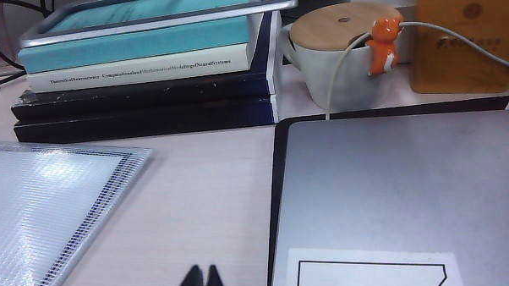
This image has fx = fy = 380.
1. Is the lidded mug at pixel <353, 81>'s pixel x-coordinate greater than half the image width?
yes
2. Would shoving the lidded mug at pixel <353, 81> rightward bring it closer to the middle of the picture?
no
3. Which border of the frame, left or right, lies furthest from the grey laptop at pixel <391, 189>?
left
